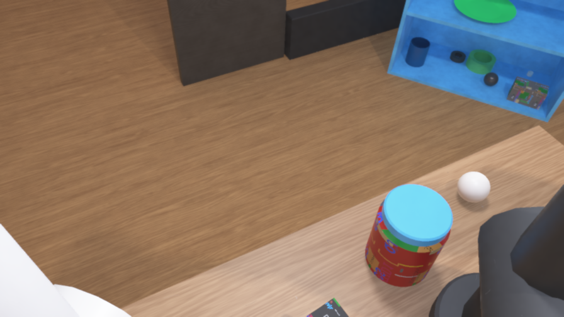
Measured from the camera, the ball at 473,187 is 62.0 centimetres away.
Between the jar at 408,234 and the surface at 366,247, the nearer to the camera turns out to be the jar at 408,234.
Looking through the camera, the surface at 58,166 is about 155.8 centimetres away.
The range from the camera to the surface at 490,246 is 43.5 centimetres.
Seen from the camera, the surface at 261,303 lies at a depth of 54.2 centimetres.
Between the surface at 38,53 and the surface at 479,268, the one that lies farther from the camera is the surface at 38,53.
